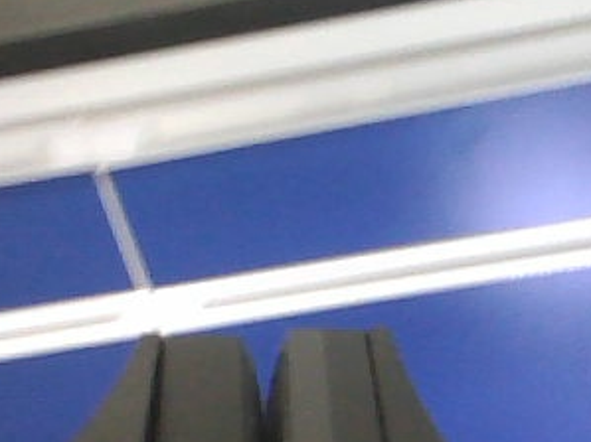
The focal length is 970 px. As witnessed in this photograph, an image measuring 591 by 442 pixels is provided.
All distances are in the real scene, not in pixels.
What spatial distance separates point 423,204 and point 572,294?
0.439 ft

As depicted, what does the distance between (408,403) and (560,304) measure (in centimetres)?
57.0

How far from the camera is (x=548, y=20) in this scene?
49.2cm

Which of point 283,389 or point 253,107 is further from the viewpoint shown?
point 253,107

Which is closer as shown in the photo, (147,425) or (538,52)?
(147,425)

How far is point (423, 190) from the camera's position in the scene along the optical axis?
57.6cm

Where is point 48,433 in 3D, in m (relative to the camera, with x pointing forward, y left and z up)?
(0.703, 0.176, -0.151)

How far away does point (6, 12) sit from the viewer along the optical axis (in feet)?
1.594

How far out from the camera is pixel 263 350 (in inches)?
25.65

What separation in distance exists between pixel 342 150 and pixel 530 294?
0.583ft

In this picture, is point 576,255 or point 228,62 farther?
point 576,255

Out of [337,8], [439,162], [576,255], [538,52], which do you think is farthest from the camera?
[576,255]

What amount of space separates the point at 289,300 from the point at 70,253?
142 millimetres

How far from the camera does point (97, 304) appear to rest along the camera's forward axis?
0.624 metres

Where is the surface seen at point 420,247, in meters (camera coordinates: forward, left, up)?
(0.607, -0.078, -0.016)

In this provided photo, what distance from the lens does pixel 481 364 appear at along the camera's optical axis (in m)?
0.686

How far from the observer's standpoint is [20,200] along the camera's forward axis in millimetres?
565

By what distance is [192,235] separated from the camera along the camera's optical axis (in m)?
0.589

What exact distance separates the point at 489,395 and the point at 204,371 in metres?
0.624

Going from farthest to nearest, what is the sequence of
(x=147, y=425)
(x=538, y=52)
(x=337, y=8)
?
(x=538, y=52), (x=337, y=8), (x=147, y=425)

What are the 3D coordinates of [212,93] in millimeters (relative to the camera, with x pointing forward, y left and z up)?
(520, 45, 69)

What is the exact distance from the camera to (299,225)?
58.9 centimetres
